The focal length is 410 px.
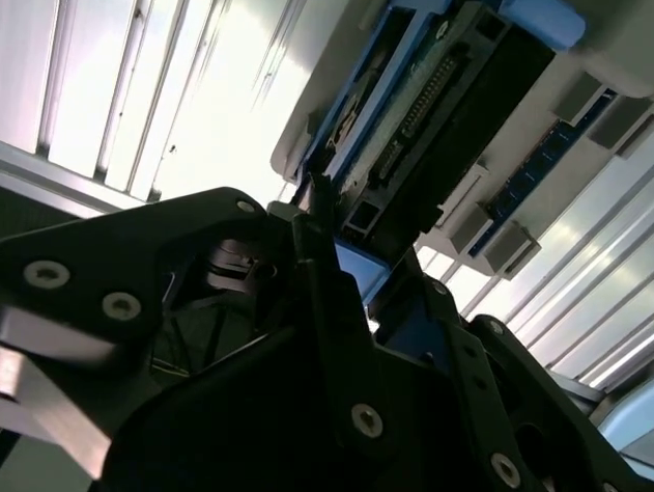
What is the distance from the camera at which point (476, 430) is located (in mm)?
72

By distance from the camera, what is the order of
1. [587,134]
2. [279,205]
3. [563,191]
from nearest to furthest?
[279,205]
[587,134]
[563,191]

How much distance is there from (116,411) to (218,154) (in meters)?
0.25

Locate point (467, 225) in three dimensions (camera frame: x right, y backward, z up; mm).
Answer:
(104, -303, 15)

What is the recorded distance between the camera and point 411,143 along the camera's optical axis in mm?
109

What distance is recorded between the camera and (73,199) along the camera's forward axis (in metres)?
0.30

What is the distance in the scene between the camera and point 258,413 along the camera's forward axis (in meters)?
0.07

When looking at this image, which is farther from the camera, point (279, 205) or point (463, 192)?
point (463, 192)

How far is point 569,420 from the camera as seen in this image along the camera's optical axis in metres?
0.09

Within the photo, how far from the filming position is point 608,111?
26.7 centimetres

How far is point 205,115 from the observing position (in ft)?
0.91

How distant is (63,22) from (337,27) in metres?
0.17

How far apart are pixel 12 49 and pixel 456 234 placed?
32.0 centimetres

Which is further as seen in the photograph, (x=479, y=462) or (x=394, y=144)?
(x=394, y=144)

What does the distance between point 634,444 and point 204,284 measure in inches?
20.28

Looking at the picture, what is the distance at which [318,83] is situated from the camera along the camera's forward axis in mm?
261

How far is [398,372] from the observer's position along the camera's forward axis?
0.09m

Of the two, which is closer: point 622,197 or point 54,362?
point 54,362

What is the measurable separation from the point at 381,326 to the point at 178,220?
70mm

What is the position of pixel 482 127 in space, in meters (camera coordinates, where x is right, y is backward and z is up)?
(0.039, -0.103, 0.030)

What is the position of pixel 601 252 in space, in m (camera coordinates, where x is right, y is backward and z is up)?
(0.228, -0.339, -0.006)

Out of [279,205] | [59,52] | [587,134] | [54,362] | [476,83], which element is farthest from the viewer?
[587,134]

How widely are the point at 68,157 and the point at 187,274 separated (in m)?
0.25
